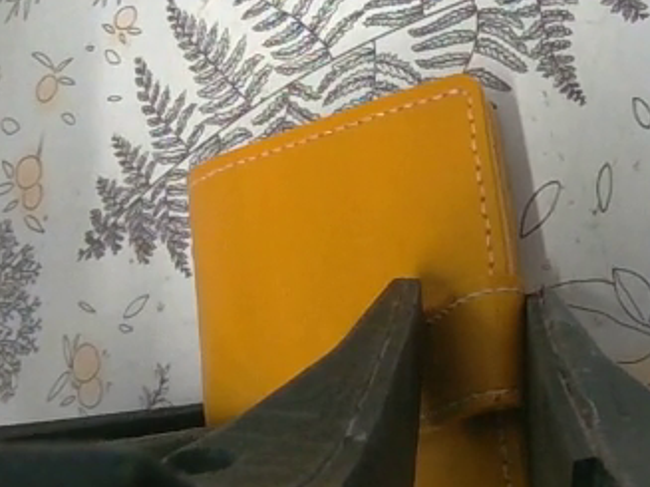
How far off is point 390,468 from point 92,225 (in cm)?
15.7

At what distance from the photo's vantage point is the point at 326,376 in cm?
10.3

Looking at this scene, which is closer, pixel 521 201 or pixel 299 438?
pixel 299 438

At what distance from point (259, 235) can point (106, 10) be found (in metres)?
0.100

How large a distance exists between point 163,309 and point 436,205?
0.086 metres

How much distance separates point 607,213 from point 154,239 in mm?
117

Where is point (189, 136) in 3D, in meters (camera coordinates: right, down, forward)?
(-0.032, -0.027, 0.219)

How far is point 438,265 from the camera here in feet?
0.513

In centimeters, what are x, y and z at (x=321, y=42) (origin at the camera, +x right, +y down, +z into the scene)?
(0.0, -4.6, 19.7)

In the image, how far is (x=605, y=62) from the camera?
15.4 cm

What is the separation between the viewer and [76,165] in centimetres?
24.4

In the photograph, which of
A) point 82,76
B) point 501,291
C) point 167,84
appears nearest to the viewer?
point 501,291

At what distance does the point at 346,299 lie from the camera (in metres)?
0.168

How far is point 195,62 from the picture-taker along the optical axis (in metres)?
0.220

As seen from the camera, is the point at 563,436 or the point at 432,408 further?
the point at 432,408

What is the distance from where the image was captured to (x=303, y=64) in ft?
0.653

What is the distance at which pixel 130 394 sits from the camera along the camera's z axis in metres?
0.221

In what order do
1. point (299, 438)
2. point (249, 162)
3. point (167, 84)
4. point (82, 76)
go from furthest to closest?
point (82, 76) → point (167, 84) → point (249, 162) → point (299, 438)

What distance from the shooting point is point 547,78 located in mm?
161

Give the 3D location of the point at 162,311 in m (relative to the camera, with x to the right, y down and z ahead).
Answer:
(-0.038, 0.016, 0.218)

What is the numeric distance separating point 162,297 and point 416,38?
8.9cm

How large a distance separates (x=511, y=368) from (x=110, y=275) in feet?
0.395
